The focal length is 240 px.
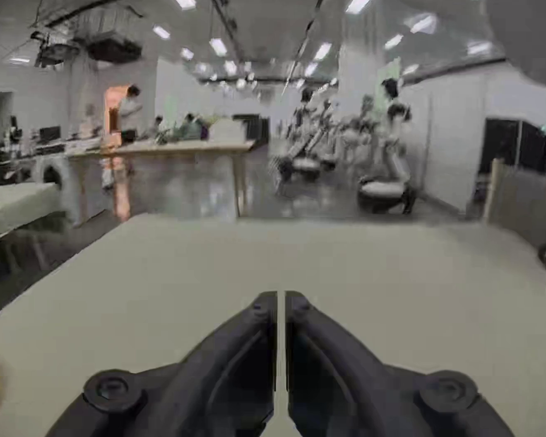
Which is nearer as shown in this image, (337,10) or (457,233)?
(457,233)

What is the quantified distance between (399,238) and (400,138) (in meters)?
1.708

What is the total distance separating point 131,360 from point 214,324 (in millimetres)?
215

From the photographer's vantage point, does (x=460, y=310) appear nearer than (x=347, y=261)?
Yes

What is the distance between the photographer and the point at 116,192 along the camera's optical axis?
3.318 m

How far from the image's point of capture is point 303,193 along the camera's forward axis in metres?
3.723

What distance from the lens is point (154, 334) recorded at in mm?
464

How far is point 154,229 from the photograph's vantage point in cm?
101.2

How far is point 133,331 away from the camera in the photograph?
0.455 meters

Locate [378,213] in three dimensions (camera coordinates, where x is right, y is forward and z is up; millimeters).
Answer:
(1177, 2473, 42)

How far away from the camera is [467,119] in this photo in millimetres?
2050

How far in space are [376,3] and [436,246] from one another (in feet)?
22.482

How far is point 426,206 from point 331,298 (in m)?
3.225

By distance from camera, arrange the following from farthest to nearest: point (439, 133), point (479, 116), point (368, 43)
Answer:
point (368, 43), point (439, 133), point (479, 116)

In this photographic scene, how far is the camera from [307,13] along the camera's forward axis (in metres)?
5.280

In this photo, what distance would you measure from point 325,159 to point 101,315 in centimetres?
472.4

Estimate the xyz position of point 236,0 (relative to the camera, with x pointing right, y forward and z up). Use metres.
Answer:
(-1.159, 4.776, 6.281)

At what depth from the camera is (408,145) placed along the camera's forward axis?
337.7 cm

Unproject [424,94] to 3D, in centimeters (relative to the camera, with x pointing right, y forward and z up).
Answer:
(232.4, 275.9, 184.5)

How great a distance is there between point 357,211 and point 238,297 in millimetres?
2558

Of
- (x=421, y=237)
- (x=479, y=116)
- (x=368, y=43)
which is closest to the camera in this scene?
(x=421, y=237)

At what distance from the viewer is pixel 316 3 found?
471.4 centimetres
